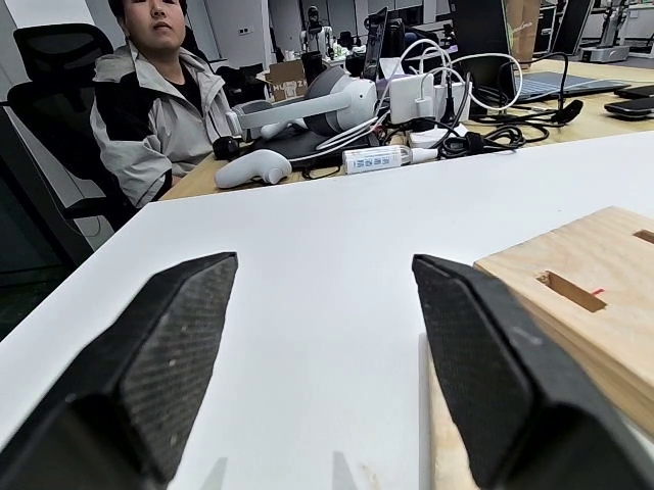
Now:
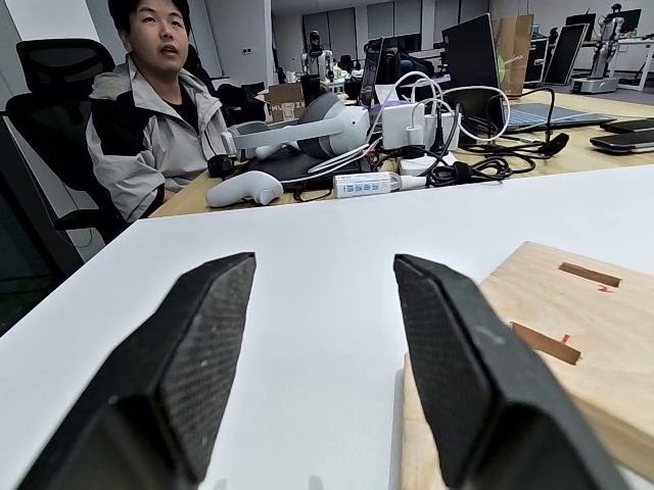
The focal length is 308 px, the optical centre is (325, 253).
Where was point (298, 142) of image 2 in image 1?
[305, 119]
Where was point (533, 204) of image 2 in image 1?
[550, 172]
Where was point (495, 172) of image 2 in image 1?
[508, 141]
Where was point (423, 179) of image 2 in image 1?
[434, 151]
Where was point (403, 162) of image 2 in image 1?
[412, 135]
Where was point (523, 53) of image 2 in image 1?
[533, 20]
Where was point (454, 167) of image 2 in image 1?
[466, 138]
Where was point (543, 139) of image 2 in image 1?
[555, 107]
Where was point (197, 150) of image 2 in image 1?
[202, 133]
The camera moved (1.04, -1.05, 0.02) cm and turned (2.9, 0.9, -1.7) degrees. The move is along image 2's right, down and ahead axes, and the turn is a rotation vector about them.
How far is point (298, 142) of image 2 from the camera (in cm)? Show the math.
Same point in image 1: (305, 119)
Lens distortion: small
With the camera's turn undone = (305, 119) rotated by (-2.9, -0.9, 1.7) degrees = (304, 136)
Parallax in x = 304 - 298 = 6 px, too small to triangulate
Depth ~ 57.4 cm
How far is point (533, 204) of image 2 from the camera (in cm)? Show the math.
Same point in image 1: (550, 172)
Lens distortion: small
With the camera's turn undone = (550, 172) rotated by (-2.9, -0.9, 1.7) degrees = (542, 196)
Parallax in x = 542 - 533 = 9 px, too small to triangulate
Depth ~ 38.3 cm
